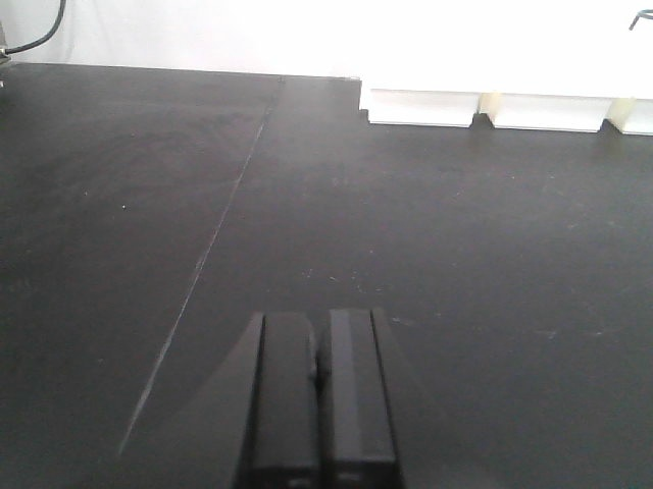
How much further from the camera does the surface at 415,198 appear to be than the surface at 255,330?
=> Around 37.6 centimeters, I think.
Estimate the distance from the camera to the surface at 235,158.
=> I'd say 55.1 centimeters.
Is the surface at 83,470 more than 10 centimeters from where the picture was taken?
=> Yes.
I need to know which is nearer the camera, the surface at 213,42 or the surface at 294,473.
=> Looks like the surface at 294,473.
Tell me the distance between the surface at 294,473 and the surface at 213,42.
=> It's about 82.4 centimeters.
